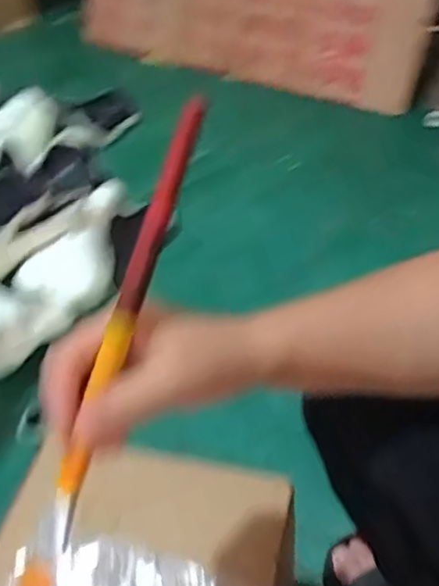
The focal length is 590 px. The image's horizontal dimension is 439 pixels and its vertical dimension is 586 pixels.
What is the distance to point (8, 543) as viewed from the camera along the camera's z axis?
0.524 metres

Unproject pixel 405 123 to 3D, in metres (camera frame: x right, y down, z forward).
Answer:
(0.453, -0.411, 1.416)

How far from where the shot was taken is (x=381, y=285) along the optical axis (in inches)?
15.22

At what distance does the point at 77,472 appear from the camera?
0.322 meters

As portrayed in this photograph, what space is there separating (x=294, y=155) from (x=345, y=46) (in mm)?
391

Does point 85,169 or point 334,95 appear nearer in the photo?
point 85,169

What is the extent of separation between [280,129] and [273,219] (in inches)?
10.84

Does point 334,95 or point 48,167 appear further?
point 334,95

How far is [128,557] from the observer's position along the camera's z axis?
1.650 feet

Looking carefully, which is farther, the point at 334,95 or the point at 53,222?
the point at 334,95

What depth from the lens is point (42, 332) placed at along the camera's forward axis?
96.9cm

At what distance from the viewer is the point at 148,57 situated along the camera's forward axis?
5.861 ft

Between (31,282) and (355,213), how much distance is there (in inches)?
27.26

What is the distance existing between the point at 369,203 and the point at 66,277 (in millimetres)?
679

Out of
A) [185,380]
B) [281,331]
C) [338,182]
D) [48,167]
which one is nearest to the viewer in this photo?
[185,380]

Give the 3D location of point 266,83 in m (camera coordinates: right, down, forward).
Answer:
(0.124, -0.551, 1.540)

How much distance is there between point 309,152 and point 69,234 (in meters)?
0.602

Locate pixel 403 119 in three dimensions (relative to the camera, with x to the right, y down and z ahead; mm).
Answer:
(449, -424, 1421)

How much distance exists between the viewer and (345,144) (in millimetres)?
1389

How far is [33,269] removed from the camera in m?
1.072

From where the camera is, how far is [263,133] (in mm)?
1409

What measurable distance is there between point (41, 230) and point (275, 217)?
1.596ft

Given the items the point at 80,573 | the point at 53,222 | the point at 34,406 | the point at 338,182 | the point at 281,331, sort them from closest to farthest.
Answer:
the point at 281,331 → the point at 80,573 → the point at 34,406 → the point at 53,222 → the point at 338,182
